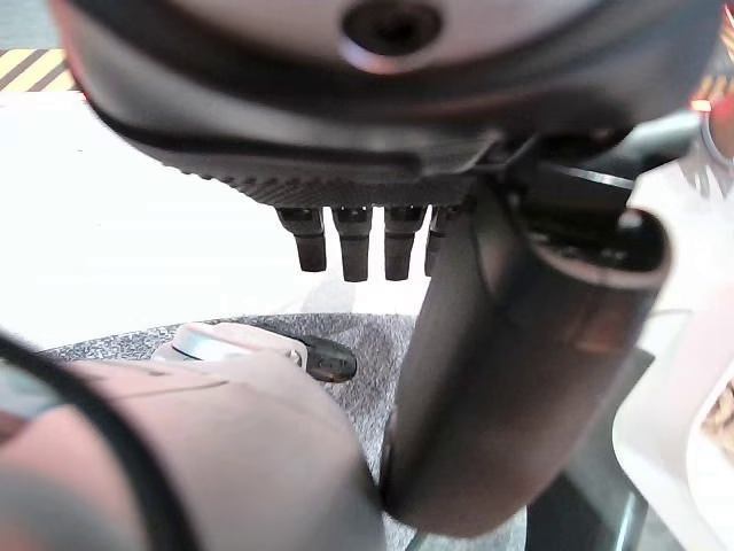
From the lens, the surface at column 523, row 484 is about 8.0 cm away.
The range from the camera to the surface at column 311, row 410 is 11.1 cm.
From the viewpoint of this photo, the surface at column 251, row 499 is 7.9 cm away.
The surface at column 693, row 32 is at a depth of 4.4 cm.
